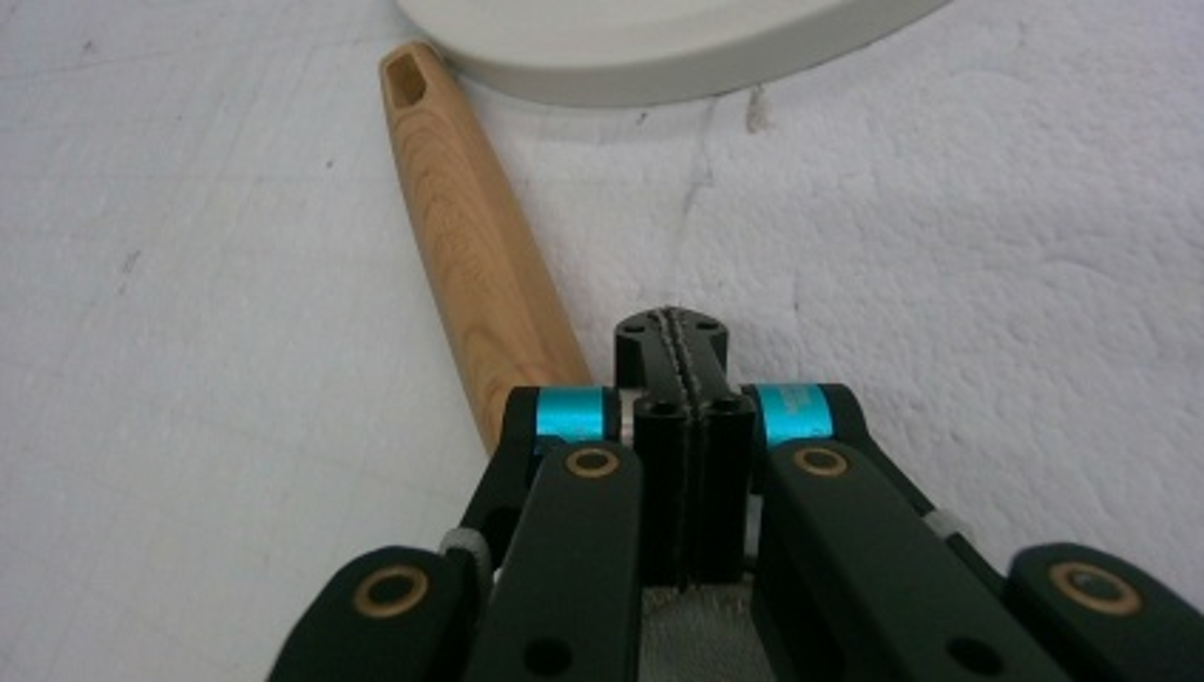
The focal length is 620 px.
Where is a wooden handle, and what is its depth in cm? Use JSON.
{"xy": [512, 339], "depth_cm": 11.2}
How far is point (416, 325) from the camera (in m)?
0.140
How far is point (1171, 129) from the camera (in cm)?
9.3
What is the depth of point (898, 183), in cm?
10.8
